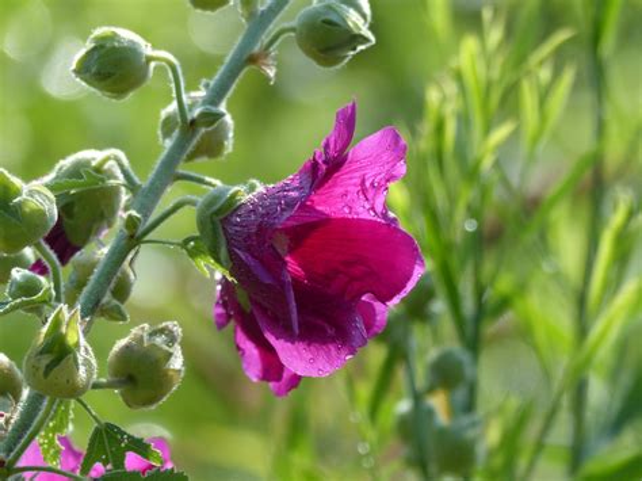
What is the true 3D distance from the seed pod located at x=91, y=201 to the pink flower petal located at x=352, y=258? I need it in m. Answer: 0.071 m.
how big is the seed pod located at x=91, y=201 lengthwise
I need it in m. Answer: 0.024 m.
the seed pod located at x=91, y=201, width
I need it in m. Answer: 0.017 m.
